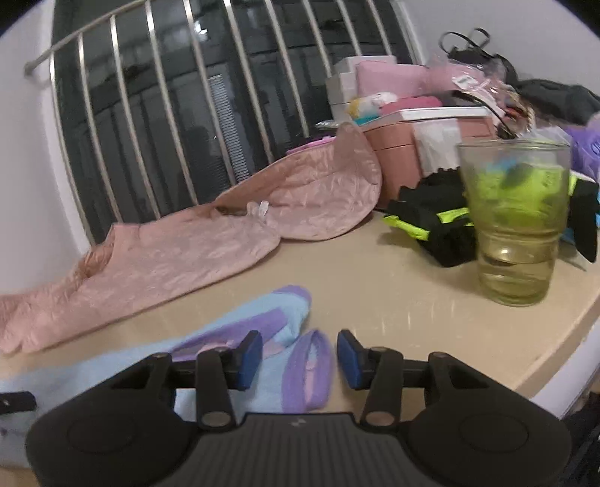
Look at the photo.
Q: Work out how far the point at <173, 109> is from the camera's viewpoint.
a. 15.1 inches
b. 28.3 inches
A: b
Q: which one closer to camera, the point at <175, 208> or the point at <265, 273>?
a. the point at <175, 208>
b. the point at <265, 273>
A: b
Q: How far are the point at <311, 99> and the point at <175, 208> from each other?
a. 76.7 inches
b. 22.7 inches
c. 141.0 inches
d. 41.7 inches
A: b
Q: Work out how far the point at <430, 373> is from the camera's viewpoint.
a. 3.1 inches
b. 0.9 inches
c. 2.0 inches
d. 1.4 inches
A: a
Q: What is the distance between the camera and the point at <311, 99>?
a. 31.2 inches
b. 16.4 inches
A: a
